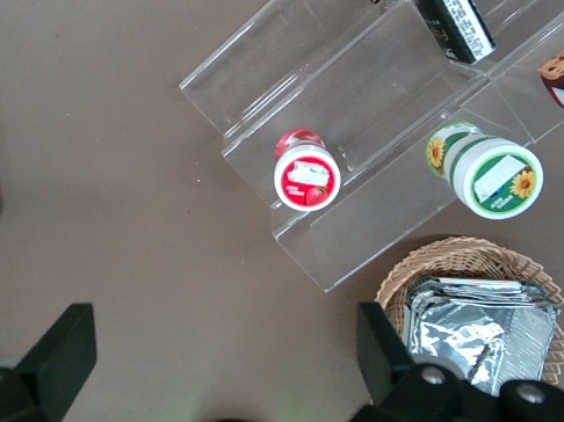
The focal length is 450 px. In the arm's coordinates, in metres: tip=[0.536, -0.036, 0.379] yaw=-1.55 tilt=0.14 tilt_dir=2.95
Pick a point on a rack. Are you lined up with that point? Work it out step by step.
Rack: at (339, 65)
Spot straight below the gripper: (255, 126)
Error right in the image ≈ 0.083 m
Error up in the image ≈ 0.059 m
Image right, in the arm's axes = (cos(yaw), sin(yaw)) = (cos(-1.55), sin(-1.55)) = (0.021, -1.000)
Image up, in the arm's axes = (-sin(yaw), cos(yaw)) = (1.000, 0.021)
Move = error right × image right + error up × image up = 0.083 × (0.021, -1.000) + 0.059 × (1.000, 0.021) = (0.061, -0.082) m
Target = tip + move = (0.536, -0.036) + (0.061, -0.082) = (0.597, -0.118) m
Length of the move = √(0.061² + (-0.082)²) = 0.102 m
Lined up (within 0.02 m)? 0.102 ≥ 0.02, so no
